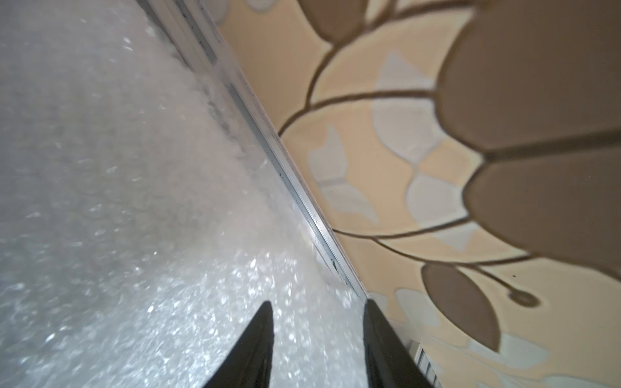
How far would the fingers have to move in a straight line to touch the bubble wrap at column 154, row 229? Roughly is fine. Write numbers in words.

Eleven centimetres

